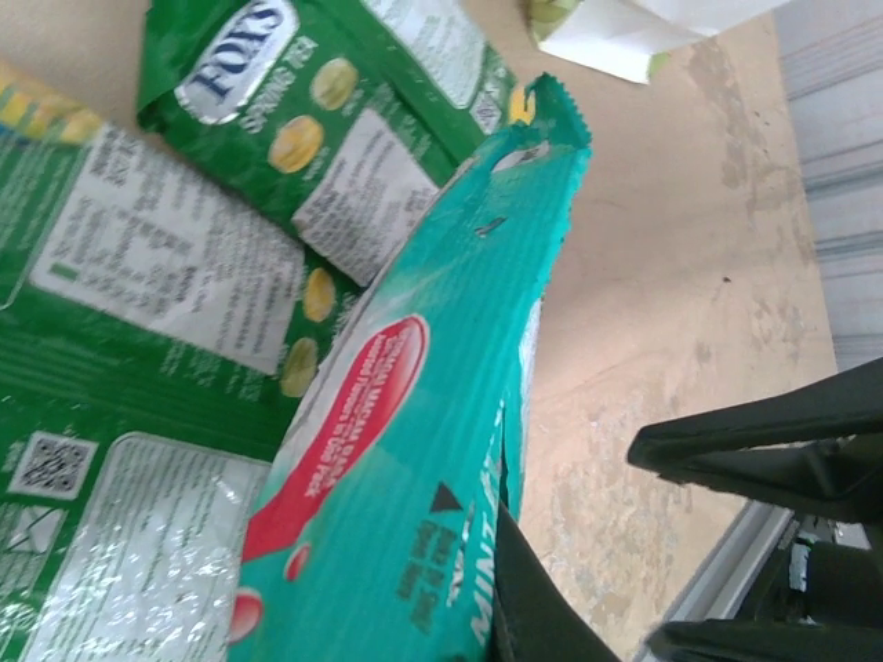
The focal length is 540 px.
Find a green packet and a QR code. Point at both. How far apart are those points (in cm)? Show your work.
Green packet: at (135, 268), depth ≈ 12.2 cm
QR code: at (53, 465), depth ≈ 10.9 cm
Gap in the image plane ≈ 4.3 cm
Depth gap = 12.2 − 10.9 = 1.3 cm
Straight-line distance = √(gap in the image plane² + depth gap²) = √(4.3² + 1.3²) = 4.5 cm
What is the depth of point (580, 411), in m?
0.272
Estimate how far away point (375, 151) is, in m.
0.169
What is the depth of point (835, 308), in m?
0.628
